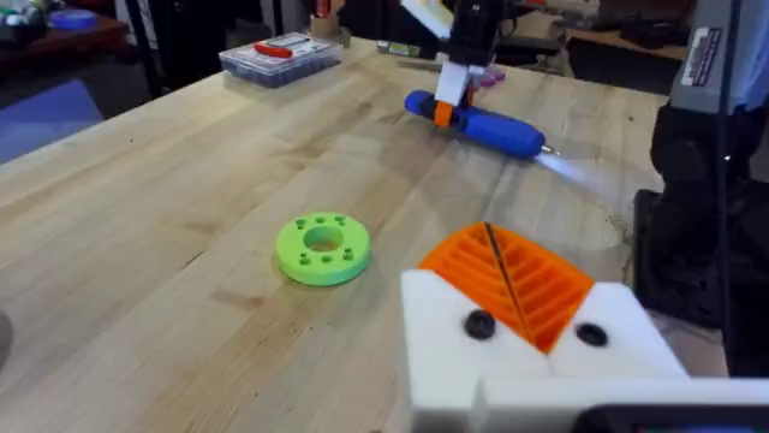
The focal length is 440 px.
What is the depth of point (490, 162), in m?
0.59
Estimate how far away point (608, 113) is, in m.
0.75
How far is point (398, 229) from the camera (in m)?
0.47
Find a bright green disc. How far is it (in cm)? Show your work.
Position in the image: (321, 244)
Endpoints: (275, 248), (369, 248)
Span in the image = 369 - 275 = 94 px
True span ≈ 8.7 cm
Depth = focal length * true span / span in the image = 440 * 8.7 / 94 = 40.7 cm
